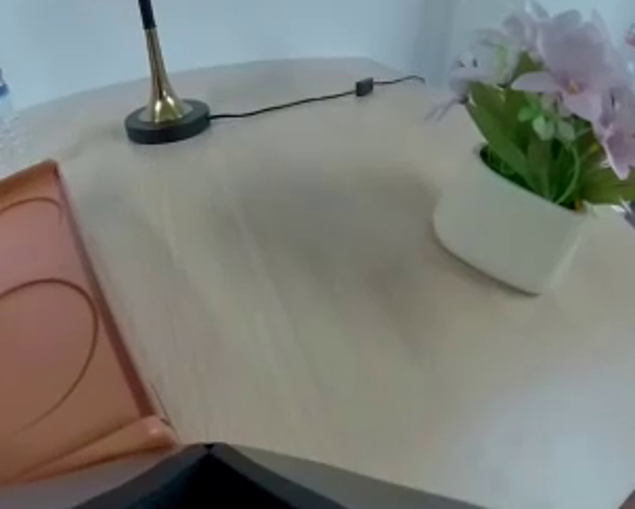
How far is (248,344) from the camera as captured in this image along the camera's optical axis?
19.4 cm

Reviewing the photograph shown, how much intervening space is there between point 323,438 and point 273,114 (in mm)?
464

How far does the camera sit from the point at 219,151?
0.380 meters

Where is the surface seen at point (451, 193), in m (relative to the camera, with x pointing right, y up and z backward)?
(0.121, 0.055, -0.292)

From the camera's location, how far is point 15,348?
0.302 ft

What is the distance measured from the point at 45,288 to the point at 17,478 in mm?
93

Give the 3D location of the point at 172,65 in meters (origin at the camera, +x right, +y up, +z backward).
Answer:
(-0.339, 0.501, -0.702)

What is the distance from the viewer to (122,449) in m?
0.084

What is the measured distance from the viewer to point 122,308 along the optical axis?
0.196 m

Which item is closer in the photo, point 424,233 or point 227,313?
point 227,313

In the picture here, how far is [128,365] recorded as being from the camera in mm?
99

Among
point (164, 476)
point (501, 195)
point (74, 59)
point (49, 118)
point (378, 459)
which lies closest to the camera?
point (164, 476)

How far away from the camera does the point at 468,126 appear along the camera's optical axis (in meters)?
0.545

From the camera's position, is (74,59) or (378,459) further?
(74,59)

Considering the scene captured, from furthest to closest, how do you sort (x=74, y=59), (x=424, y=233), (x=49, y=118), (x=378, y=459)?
(x=74, y=59)
(x=49, y=118)
(x=424, y=233)
(x=378, y=459)

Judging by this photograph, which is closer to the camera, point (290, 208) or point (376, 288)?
point (376, 288)

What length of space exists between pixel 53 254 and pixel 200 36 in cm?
79.6

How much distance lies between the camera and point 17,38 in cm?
46.2

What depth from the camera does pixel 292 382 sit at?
181 millimetres

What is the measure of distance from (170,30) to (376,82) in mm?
504

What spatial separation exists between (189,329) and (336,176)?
0.238 m

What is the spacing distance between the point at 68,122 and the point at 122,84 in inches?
9.18

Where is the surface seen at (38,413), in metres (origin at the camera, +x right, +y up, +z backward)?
(-0.100, -0.059, -0.077)
